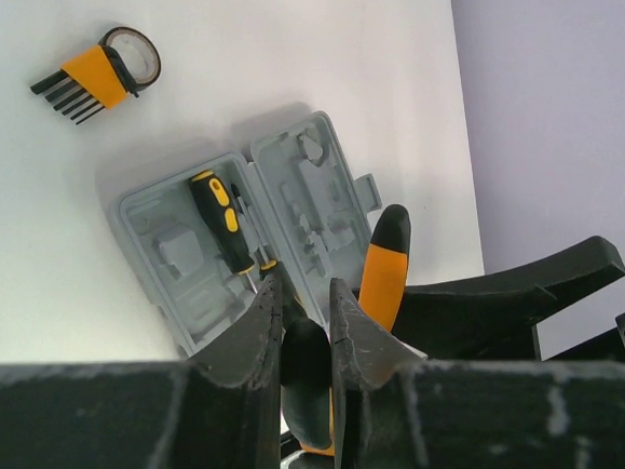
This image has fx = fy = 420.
Relative to the camera, the spot at (35, 107) sits at a depth of 0.258 metres.
A straight line from the spot at (116, 308) to the spot at (90, 28) would be 0.193 metres long.
The z-distance from the camera to the spot at (384, 179) is 0.546 metres.
In camera coordinates, the spot at (98, 139) has a depth of 0.285 metres.
Measured point to point, the spot at (384, 179) and the spot at (98, 139) are 0.354 metres apart.
From where the picture was taken, the spot at (352, 249) is about 0.472 metres away.
